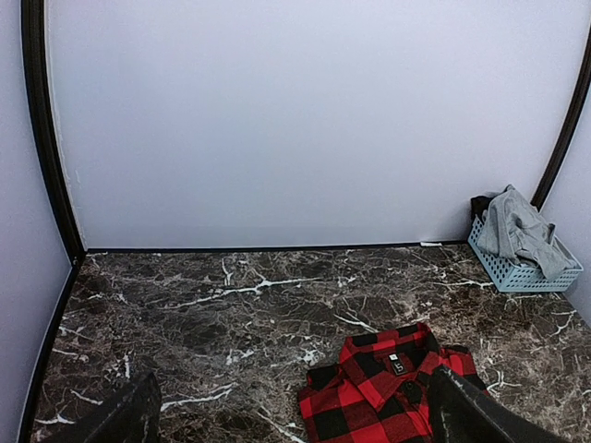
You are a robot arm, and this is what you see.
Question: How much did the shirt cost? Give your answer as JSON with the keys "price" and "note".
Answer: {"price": null, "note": "The photo doesn't show what the shirt cost, so I can't tell."}

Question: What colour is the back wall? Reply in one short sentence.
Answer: The back wall is white.

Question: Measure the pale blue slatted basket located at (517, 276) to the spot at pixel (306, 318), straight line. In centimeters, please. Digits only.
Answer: 47.1

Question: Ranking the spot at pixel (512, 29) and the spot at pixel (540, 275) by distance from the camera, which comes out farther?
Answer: spot at pixel (540, 275)

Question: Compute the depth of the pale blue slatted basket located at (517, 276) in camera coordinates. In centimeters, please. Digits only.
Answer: 55.3

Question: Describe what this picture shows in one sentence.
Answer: A red and black checked shirt lies on a dark marble-patterned surface, with a light blue plastic basket holding grey and black fabric at the right, in front of plain pale walls.

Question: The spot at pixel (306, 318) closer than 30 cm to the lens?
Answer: nope

